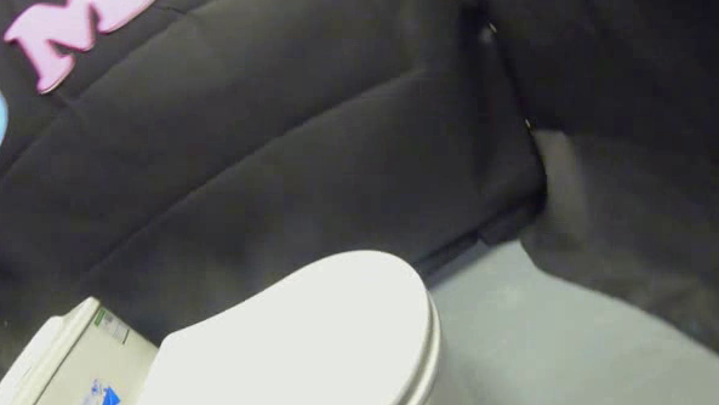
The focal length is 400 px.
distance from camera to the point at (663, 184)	57.9 cm
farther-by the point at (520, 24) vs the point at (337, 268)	21.8 cm
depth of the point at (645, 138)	57.4 cm
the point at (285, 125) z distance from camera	75.8 cm
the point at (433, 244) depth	89.2 cm
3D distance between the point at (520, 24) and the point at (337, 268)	65.4 cm
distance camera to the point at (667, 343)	58.0 cm
